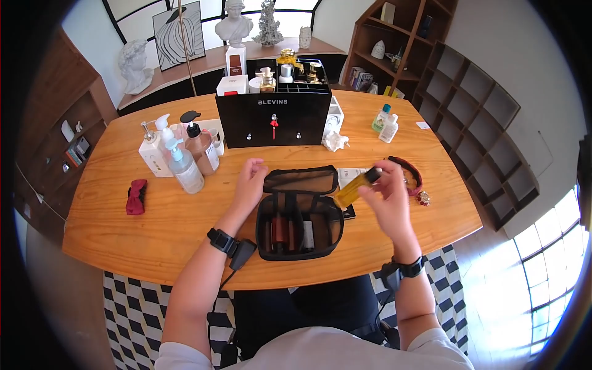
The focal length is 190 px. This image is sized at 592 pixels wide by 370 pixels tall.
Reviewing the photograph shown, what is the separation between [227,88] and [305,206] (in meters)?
0.347

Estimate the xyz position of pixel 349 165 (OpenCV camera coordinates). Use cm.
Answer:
(14.3, -5.7, 57.3)

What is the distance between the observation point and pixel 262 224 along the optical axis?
421 millimetres

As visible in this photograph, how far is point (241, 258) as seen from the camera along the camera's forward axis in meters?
0.350

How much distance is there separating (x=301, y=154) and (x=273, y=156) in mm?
88

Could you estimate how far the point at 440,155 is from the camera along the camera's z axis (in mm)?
680

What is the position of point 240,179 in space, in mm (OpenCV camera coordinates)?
(-132, -9, 388)

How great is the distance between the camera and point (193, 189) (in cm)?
45.6

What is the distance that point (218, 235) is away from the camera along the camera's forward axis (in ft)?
1.086

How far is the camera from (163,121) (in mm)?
347

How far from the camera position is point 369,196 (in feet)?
0.976

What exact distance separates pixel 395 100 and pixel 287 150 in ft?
2.380

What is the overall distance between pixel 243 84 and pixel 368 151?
454 millimetres

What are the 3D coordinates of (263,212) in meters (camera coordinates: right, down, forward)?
(-0.092, 0.067, 0.424)

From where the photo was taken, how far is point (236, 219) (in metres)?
0.355

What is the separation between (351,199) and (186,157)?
0.386 m

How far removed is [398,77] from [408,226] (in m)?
2.014

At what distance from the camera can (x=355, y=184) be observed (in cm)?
33.1
